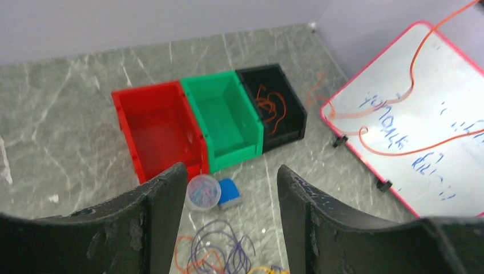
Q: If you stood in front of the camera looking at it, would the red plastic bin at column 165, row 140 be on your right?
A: yes
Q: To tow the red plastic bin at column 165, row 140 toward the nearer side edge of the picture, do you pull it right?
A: no
